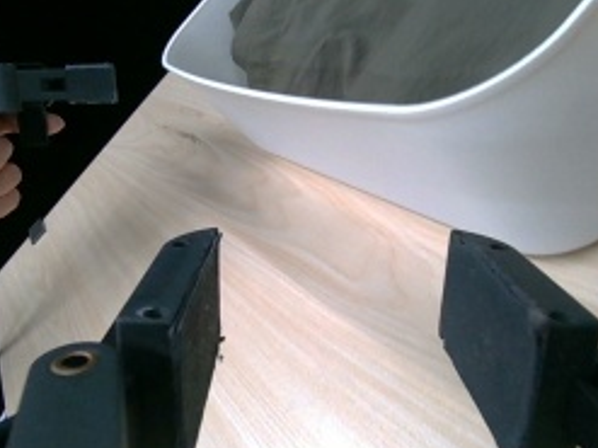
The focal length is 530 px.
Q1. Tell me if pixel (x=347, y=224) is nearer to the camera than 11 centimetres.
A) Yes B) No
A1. B) No

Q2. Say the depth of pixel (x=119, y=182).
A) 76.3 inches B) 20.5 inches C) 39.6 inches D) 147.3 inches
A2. B) 20.5 inches

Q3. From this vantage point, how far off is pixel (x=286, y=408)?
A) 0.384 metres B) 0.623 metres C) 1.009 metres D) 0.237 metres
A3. D) 0.237 metres

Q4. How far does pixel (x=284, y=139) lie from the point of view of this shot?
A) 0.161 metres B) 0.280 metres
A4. B) 0.280 metres

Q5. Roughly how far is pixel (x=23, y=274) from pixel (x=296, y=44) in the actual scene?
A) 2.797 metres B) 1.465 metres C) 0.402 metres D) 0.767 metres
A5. C) 0.402 metres

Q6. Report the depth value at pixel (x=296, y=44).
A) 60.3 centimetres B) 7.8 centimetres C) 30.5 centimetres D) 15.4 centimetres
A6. C) 30.5 centimetres

